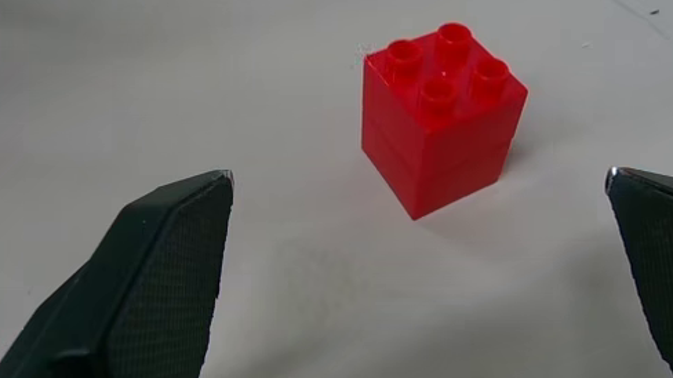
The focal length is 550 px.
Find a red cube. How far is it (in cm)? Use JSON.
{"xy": [442, 134], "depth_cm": 12.3}
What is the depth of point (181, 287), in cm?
7.5
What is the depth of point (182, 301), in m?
0.075
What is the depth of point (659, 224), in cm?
8.5
